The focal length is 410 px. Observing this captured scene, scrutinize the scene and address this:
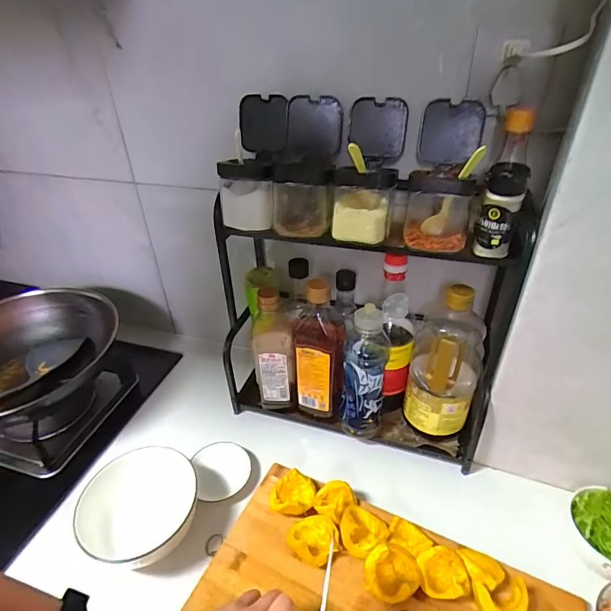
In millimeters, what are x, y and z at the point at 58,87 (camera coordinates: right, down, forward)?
(-406, -358, 670)

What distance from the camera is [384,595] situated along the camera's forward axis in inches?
18.44

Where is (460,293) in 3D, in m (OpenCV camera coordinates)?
(0.201, -0.016, 0.529)

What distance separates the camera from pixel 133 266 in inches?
37.00

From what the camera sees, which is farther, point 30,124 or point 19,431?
point 30,124

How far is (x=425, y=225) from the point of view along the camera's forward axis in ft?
1.63

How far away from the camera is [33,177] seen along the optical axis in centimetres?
78.3

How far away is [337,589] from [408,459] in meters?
0.23

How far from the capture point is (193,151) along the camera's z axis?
0.69 meters

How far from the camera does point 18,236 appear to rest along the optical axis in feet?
2.97

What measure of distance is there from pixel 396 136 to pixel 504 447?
46.1 centimetres

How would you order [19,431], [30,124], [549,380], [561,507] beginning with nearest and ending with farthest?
[549,380] < [561,507] < [19,431] < [30,124]

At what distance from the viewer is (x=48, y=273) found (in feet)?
3.18

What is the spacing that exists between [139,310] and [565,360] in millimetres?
789

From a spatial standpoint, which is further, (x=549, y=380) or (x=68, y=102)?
(x=68, y=102)

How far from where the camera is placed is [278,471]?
61.4 cm

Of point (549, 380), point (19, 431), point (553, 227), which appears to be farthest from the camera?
point (19, 431)

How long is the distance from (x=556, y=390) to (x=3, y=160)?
1.00m

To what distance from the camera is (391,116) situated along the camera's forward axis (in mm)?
509

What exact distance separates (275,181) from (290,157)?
0.300ft

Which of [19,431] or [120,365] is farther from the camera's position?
[120,365]

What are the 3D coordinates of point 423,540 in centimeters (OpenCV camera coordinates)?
(14.8, 29.6, 51.3)

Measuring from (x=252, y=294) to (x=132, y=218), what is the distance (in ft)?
1.12
